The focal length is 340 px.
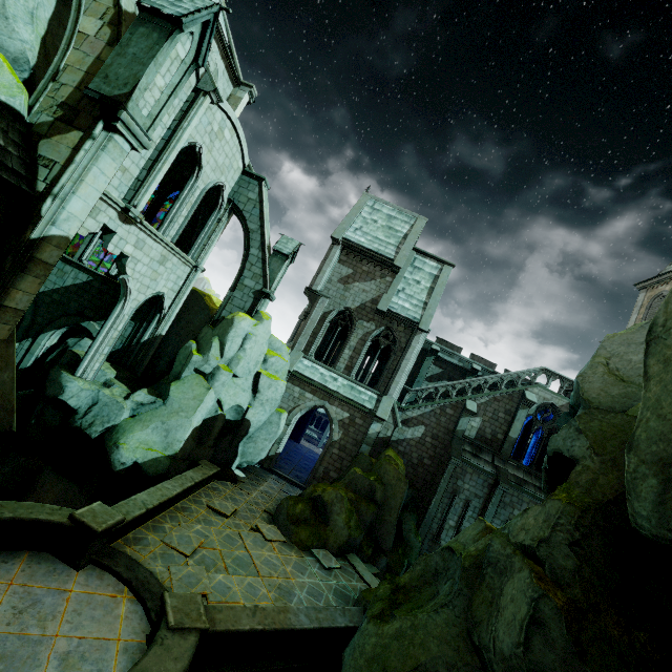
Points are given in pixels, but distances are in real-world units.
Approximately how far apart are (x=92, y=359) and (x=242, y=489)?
9274mm

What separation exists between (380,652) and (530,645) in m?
3.79

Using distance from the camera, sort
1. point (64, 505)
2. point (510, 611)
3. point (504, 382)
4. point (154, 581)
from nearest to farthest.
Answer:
point (510, 611) < point (154, 581) < point (64, 505) < point (504, 382)

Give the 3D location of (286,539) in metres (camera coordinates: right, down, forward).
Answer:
(-2.07, 8.45, 13.98)

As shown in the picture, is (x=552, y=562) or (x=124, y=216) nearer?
(x=552, y=562)

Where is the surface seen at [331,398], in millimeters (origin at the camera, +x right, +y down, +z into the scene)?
(-308, 4067, 21875)

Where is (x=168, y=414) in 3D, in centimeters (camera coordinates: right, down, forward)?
(-743, 347, 1490)

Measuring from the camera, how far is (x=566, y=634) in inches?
215

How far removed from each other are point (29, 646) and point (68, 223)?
8021 mm

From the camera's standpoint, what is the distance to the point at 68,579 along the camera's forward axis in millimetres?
7758

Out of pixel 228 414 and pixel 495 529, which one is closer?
pixel 495 529

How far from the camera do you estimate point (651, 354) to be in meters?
6.38

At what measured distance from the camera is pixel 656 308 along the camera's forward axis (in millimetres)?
26219

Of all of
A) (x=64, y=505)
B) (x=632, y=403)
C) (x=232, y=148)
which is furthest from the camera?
(x=232, y=148)

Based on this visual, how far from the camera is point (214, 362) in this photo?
52.9 ft

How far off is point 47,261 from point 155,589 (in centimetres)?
819

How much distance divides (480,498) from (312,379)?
12744 millimetres

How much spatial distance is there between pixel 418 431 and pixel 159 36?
72.5ft

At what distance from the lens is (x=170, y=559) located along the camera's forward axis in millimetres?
9883

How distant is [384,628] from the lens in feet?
27.3

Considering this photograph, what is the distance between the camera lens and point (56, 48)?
26.1 feet

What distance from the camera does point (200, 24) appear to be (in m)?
7.57

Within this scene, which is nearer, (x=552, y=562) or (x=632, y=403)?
(x=552, y=562)
